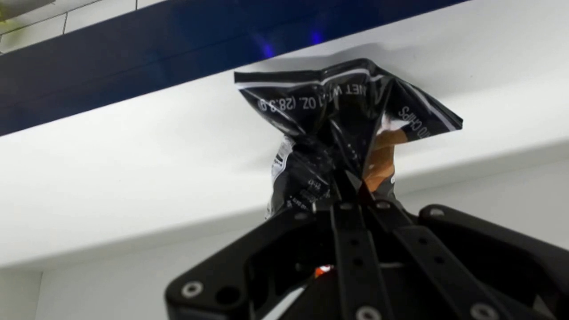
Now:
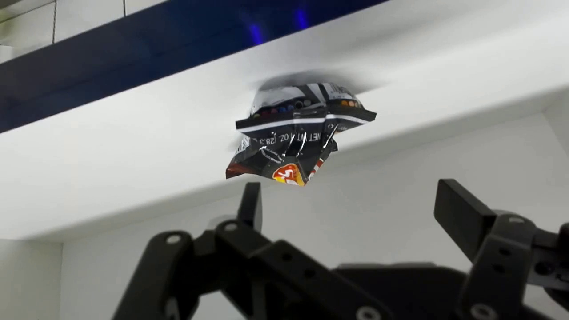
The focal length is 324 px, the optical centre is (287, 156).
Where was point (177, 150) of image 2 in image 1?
[174, 179]
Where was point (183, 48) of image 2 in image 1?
[187, 56]
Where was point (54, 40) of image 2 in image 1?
hidden
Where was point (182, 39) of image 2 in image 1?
[187, 45]
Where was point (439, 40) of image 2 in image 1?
[511, 60]
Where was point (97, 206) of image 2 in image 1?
[81, 235]
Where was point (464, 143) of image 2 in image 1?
[507, 183]
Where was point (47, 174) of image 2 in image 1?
[18, 200]
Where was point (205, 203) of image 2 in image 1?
[205, 235]
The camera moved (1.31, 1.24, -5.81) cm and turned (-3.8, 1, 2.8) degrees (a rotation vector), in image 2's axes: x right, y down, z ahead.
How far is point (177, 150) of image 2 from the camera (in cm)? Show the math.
Same point in image 1: (174, 179)
Lens distortion: small
With the camera's turn undone = (174, 179) rotated by (3.8, -1, -2.8) degrees = (169, 163)
Parallax in y = 163 - 150 = 13 px
Pixels from centre = 163 - 156 = 7 px
Depth = (focal length × move down - pixels from centre × move ahead) / parallax = (324 × 1.24 - 7 × (-5.81)) / 13 = (401.76 - (-40.67)) / 13 = 442.43 / 13 = 34.0 cm
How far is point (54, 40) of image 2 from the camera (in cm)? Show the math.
Same point in image 1: hidden, so can't triangulate
Depth ≈ 82.5 cm
